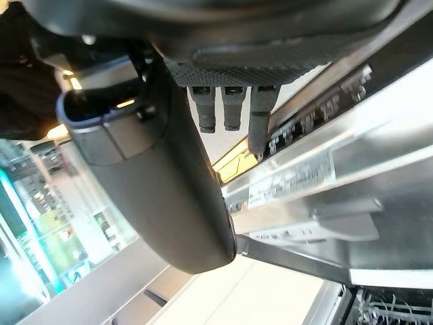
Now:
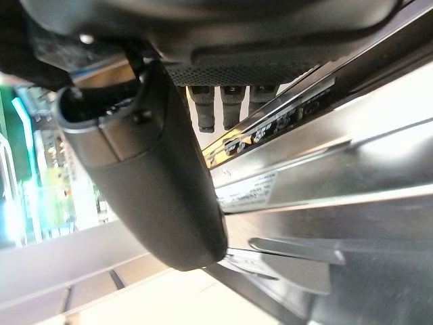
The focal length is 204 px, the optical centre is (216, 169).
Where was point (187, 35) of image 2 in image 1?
on the gripper
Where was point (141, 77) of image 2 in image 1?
on the gripper
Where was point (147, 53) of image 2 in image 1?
on the gripper
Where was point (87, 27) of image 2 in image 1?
on the gripper
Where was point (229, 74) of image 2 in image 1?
on the gripper
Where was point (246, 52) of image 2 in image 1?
on the gripper
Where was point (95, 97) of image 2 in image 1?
on the gripper
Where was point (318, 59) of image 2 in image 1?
on the gripper
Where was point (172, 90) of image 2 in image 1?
on the gripper
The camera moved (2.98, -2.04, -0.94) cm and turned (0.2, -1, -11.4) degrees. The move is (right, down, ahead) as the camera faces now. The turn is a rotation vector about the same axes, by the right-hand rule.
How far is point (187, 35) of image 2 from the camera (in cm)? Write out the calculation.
Same point in image 1: it moves with the camera, so can't triangulate
Depth: about 4.9 cm
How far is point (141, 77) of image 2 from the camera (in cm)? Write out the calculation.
Same point in image 1: it moves with the camera, so can't triangulate
Depth: about 5.2 cm
